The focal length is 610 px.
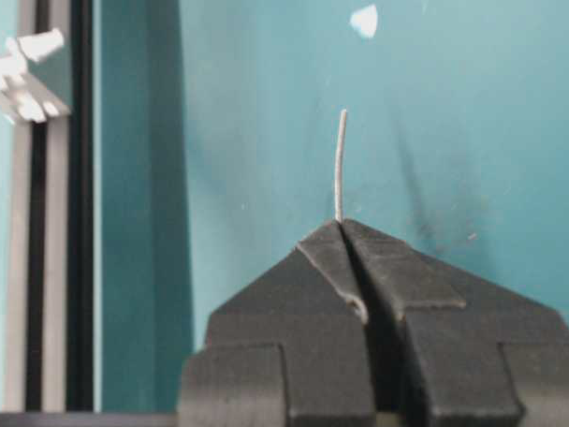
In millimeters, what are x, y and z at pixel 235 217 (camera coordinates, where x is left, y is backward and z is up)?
(18, -219, -2)

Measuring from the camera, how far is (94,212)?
20.6 cm

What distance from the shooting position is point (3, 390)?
174 mm

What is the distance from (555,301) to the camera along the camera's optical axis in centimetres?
19.6

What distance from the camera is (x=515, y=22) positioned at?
22.4cm

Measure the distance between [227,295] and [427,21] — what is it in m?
0.126

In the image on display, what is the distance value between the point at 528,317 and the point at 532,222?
0.130 meters

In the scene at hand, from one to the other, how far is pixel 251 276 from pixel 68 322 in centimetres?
6.3

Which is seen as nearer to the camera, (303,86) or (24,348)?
(24,348)

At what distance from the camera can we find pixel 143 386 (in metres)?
0.207

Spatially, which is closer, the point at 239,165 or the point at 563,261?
the point at 563,261

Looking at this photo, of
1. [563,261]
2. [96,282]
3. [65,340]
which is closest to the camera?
[65,340]

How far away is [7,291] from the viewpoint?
0.598ft

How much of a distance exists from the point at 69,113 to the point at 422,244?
0.410ft

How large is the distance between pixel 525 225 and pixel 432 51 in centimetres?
7.2

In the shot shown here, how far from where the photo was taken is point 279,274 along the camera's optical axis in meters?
0.106

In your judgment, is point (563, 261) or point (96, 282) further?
point (96, 282)

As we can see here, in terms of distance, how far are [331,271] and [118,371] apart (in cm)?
12.9

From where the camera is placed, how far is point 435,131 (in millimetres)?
217

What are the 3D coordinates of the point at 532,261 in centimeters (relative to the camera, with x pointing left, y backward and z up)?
(-8.2, -20.0, -1.6)

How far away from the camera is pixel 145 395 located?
20.6 centimetres

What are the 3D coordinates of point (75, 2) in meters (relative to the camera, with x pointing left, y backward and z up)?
(0.074, -0.214, 0.074)

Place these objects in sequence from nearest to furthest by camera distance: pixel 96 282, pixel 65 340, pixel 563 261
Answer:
pixel 65 340, pixel 563 261, pixel 96 282
